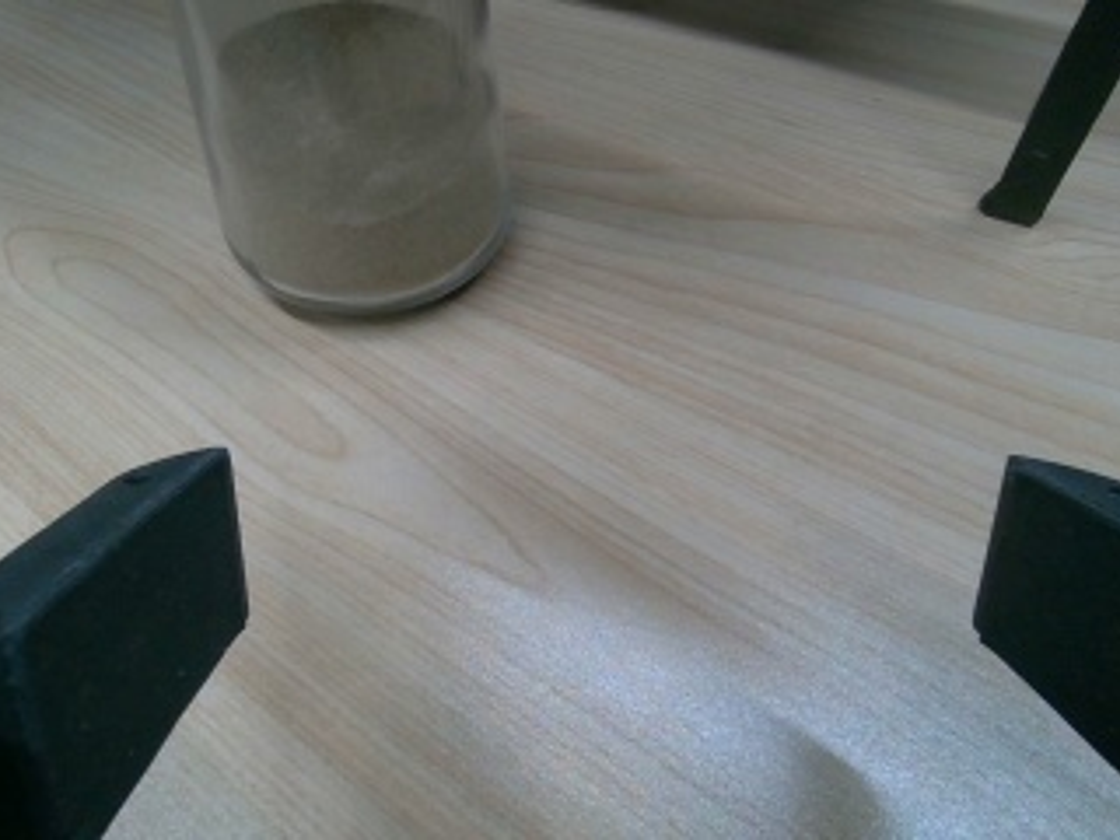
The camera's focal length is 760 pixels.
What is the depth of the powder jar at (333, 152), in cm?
16.7
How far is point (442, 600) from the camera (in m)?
0.132
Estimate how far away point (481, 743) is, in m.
0.115
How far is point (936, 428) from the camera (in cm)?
15.6
